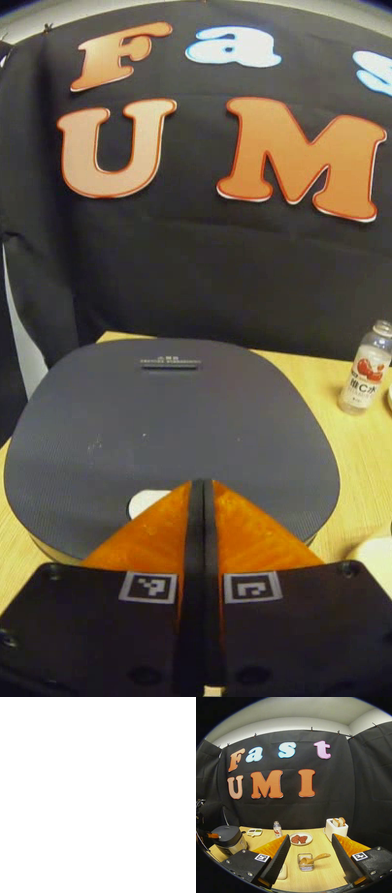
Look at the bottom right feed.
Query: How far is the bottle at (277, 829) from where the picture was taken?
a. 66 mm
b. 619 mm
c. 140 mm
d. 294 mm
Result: b.
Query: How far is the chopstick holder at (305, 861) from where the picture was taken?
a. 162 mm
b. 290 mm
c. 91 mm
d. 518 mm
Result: b.
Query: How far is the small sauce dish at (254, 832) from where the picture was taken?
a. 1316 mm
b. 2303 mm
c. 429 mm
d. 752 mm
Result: d.
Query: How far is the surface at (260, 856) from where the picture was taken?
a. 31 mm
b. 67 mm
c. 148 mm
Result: b.
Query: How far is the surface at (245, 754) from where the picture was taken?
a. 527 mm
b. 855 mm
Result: b.
